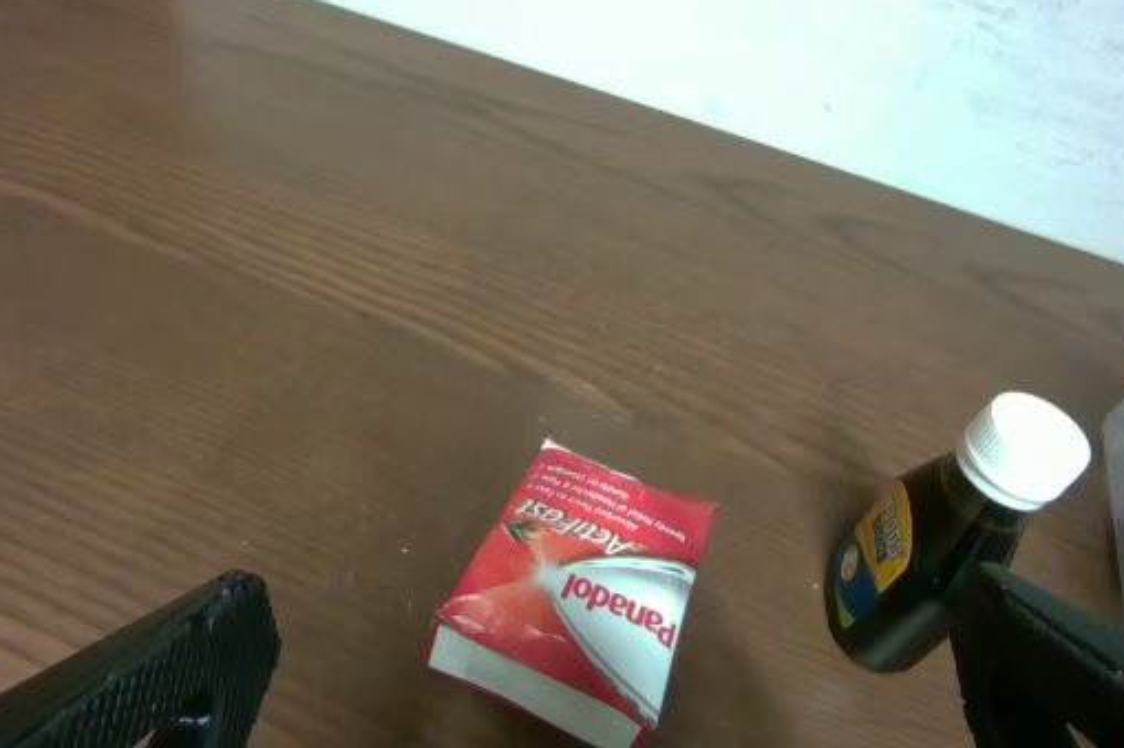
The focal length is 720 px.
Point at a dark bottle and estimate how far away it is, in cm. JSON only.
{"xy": [948, 519], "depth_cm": 22.1}
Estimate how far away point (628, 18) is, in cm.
56.5
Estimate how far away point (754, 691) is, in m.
0.248
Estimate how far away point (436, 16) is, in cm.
60.5
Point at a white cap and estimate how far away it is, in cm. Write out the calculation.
Pixel: (1025, 453)
Opposite edges: (982, 410), (1061, 490)
Size in the image = √((1061 − 982)² + (490 − 410)²) = 112 px
Real size ≈ 3.0 cm
Depth = focal length × real size ÷ size in the image = 720 × 3.0 ÷ 112 = 19.3 cm
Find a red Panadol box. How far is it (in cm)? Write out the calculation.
Pixel: (559, 623)
Opposite edges: (475, 556), (681, 635)
Size in the image = √((681 − 475)² + (635 − 556)²) = 221 px
Real size ≈ 6.9 cm
Depth = focal length × real size ÷ size in the image = 720 × 6.9 ÷ 221 = 22.5 cm
